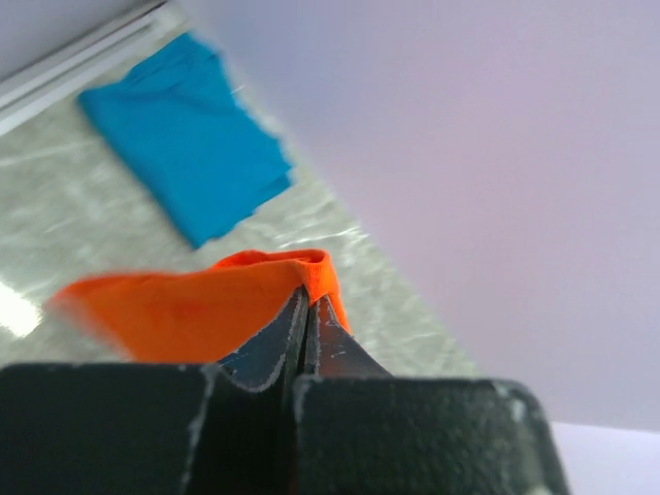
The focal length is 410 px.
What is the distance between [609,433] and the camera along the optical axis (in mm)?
887

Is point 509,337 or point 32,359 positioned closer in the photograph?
point 32,359

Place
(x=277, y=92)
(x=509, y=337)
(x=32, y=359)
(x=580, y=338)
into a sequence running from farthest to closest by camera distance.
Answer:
(x=509, y=337) → (x=580, y=338) → (x=277, y=92) → (x=32, y=359)

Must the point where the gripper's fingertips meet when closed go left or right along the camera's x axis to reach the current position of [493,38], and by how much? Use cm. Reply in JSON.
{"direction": "right", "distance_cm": 19.0}

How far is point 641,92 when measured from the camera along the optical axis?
423 mm

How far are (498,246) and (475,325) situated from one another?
0.24m

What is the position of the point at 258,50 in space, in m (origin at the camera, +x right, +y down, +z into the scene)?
(-0.101, -0.289, 0.578)

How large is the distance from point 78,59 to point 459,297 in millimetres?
712

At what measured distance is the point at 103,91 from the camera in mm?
450

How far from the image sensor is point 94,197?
45.1cm

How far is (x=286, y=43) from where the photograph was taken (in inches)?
21.81

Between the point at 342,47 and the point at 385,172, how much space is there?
19.7cm

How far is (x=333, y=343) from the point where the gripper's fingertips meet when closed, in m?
0.06

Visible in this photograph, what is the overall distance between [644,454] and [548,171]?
702 millimetres

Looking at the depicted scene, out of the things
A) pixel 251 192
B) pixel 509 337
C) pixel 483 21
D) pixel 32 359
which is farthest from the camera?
pixel 509 337

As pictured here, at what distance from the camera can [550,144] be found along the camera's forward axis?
1.651 feet

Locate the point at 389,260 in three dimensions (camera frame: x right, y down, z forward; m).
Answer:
(0.119, 0.020, 0.790)

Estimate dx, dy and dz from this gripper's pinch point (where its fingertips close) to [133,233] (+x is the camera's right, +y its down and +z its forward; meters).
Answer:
(-0.224, -0.037, 0.324)

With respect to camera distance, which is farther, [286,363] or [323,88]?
[323,88]

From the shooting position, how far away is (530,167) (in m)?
0.54

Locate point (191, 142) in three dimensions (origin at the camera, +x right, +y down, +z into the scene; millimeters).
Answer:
(-178, -139, 522)

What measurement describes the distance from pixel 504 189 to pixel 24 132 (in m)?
0.59

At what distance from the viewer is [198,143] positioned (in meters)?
0.53

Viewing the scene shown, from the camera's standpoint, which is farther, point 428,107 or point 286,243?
point 286,243

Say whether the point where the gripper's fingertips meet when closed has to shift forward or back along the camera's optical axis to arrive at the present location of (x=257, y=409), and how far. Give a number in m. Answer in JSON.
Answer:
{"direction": "back", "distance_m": 0.103}

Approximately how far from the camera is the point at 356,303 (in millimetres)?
707

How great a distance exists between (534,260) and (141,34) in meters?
0.67
